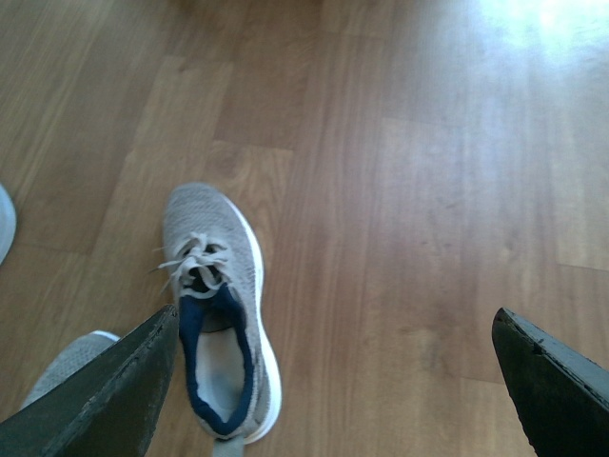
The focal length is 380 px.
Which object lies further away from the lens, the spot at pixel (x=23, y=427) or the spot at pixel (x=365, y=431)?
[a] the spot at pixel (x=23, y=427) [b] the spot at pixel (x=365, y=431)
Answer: [b]
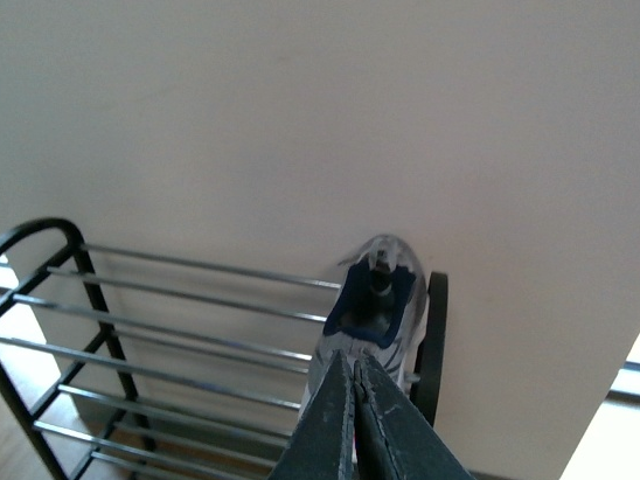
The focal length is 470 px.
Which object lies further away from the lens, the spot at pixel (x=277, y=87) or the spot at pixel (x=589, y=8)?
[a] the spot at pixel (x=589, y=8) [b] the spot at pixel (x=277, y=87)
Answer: [b]
